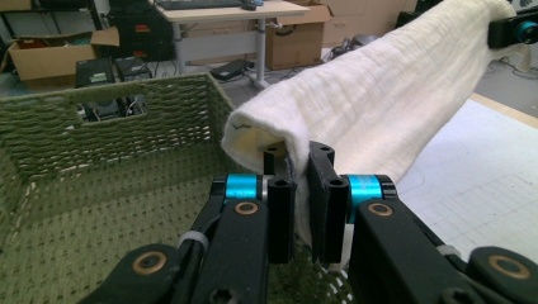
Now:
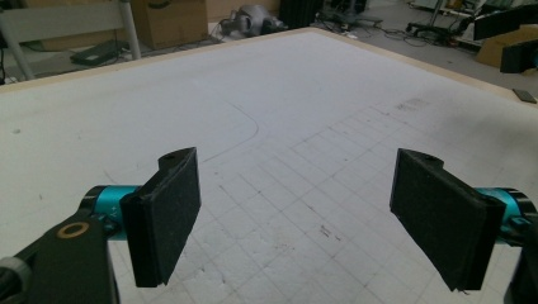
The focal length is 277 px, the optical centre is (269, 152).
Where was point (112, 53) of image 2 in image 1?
[239, 71]
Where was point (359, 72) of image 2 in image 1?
[501, 140]
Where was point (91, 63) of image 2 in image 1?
[224, 79]
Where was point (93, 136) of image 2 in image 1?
hidden
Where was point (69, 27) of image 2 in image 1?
[217, 50]
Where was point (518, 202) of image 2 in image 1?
on the gripper
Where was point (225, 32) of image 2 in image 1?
[336, 58]
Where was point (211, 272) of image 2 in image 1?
hidden
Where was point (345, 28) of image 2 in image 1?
hidden
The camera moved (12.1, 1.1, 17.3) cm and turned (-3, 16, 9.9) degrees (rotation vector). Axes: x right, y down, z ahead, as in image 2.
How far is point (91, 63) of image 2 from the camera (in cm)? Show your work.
In image 1: (224, 79)
Lens distortion: small
Corrected for the turn = (224, 79) rotated by (3, -16, -9.9) degrees = (122, 72)
Shift in x = 122 - 91 = 31 px
Pixels from centre = 122 - 269 = -147 px
Depth = (focal length · move right - pixels from centre · move ahead) / shift = (277 · 12.1 - (-147) · 17.3) / 31 = (3351.7 - (-2543.1)) / 31 = 5894.8 / 31 = 190.2 cm
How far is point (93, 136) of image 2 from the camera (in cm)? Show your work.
In image 1: hidden, so can't triangulate
Depth by eye ≈ 25.3 cm
